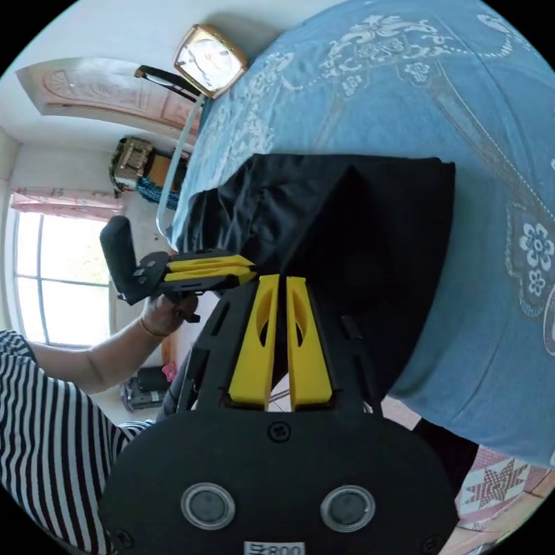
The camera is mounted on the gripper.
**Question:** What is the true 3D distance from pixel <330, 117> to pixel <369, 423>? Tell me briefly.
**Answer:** Close to 0.344 metres.

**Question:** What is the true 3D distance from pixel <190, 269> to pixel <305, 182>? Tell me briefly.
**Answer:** Close to 0.182 metres.

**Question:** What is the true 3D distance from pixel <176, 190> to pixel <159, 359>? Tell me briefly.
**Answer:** Close to 2.993 metres.

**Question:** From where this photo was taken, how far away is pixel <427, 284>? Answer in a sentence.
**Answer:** Pixel <427, 284> sits about 0.127 metres away.

